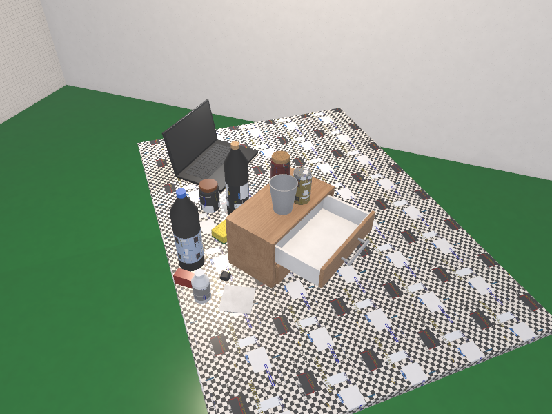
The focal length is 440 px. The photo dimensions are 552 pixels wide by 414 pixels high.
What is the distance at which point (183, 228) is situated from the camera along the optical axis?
1.356 meters

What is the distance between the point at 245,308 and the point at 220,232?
1.054 ft

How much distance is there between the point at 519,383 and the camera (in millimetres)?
2196

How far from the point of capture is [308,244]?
1.437 meters

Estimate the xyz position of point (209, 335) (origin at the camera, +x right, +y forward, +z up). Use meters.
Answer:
(-0.197, 1.298, -0.381)

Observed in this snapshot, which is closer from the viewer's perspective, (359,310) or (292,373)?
(292,373)

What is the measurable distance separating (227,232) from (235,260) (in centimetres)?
11.6

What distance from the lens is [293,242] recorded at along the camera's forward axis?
1.443m

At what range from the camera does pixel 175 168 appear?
1859mm

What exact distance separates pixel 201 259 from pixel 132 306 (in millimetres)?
1240

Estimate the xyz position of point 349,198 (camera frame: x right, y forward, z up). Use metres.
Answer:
(0.301, 1.799, 0.035)

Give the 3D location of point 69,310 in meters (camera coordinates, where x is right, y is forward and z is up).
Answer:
(-1.170, 2.485, -0.584)

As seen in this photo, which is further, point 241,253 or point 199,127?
point 199,127

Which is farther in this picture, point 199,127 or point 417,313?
point 199,127

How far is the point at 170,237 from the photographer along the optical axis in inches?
63.29

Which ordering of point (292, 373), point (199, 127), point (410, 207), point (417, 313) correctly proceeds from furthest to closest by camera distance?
point (199, 127) > point (410, 207) > point (417, 313) > point (292, 373)

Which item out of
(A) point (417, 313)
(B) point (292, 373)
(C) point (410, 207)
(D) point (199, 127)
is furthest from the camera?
(D) point (199, 127)

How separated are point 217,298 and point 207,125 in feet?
2.987

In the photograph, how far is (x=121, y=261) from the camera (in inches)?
109.21

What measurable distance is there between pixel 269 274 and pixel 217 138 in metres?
0.921

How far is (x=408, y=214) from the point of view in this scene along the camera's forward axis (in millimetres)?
1727

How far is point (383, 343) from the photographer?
128.9 cm

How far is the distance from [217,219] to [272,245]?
17.46 inches
